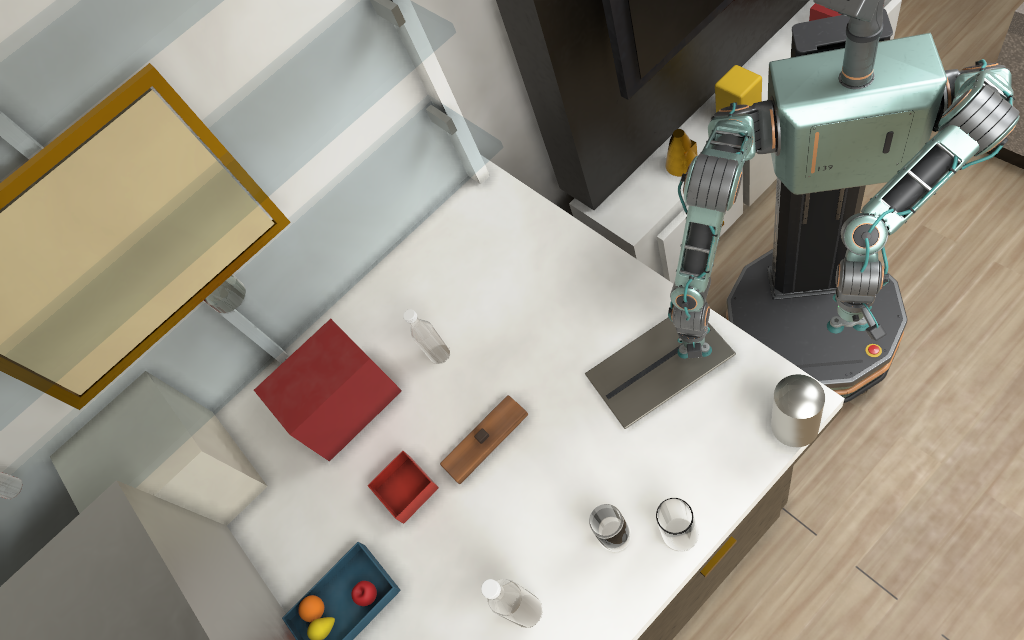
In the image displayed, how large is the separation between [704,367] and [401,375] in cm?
79.1

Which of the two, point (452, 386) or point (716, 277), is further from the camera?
point (716, 277)

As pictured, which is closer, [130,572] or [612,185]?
[130,572]

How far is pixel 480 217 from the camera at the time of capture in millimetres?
2186

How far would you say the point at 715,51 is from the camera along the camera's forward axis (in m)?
2.645

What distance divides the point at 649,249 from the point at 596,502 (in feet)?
4.005

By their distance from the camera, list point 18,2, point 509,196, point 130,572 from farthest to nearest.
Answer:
point 509,196 → point 130,572 → point 18,2

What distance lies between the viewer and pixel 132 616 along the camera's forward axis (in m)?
1.416

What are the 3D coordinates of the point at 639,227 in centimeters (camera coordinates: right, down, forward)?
(44.7, -32.4, 260.0)

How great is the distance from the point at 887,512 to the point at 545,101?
1.698 meters

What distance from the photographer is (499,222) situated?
84.95 inches

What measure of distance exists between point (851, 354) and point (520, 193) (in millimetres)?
1186

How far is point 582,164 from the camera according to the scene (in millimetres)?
2479

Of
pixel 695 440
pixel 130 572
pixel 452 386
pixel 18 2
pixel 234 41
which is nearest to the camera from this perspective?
pixel 18 2

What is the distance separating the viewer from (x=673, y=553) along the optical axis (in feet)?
5.219

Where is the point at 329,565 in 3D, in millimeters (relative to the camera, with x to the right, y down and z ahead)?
(-440, 592, 1788)

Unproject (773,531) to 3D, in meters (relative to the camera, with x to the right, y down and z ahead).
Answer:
(0.857, 0.693, 2.429)

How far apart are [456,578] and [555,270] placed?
2.738 feet

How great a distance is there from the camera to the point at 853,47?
146.4 cm

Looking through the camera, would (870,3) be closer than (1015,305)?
Yes

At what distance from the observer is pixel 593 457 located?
5.712 feet

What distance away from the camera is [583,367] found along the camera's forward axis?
1.860 m

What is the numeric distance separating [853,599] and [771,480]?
969mm
